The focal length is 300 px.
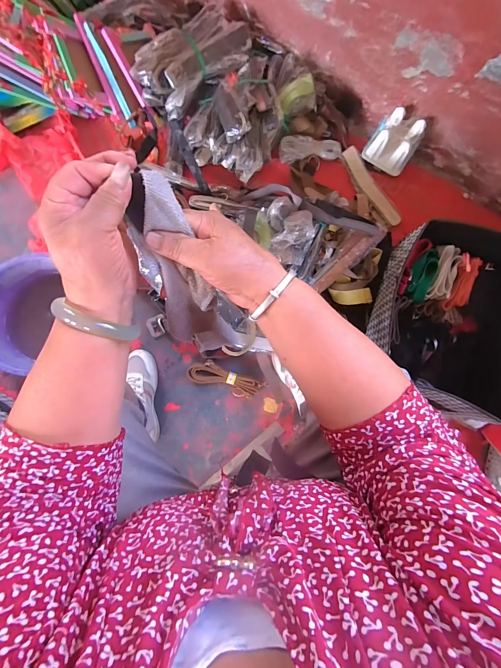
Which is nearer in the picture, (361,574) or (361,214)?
(361,574)

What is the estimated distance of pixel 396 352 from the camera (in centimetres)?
75.6

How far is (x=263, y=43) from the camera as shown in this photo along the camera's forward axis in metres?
0.733

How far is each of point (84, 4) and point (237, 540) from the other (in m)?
1.170

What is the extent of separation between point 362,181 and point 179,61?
20.33 inches

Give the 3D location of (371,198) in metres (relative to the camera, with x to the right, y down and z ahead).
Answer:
(0.330, -0.369, 0.811)

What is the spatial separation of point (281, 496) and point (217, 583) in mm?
101

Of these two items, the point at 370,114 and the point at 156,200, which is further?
the point at 370,114

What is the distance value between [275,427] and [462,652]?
659 millimetres

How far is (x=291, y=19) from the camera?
68.0 centimetres

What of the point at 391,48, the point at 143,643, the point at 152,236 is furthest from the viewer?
the point at 391,48

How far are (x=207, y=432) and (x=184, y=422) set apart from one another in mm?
68

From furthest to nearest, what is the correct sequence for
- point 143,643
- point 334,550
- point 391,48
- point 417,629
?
1. point 391,48
2. point 334,550
3. point 143,643
4. point 417,629

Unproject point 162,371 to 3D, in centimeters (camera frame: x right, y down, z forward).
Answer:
(-23.9, 10.1, 81.1)

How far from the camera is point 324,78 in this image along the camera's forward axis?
76.2 centimetres

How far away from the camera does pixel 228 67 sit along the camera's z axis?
70.4 cm

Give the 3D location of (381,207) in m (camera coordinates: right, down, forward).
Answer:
(0.353, -0.341, 0.804)

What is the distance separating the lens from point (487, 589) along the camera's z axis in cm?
14.8

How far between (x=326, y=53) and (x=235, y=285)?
802 mm

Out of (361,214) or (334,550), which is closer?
(334,550)

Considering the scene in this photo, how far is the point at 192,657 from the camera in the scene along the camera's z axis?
0.183 metres

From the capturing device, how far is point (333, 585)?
0.613ft

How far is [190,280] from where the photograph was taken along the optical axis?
0.854ft
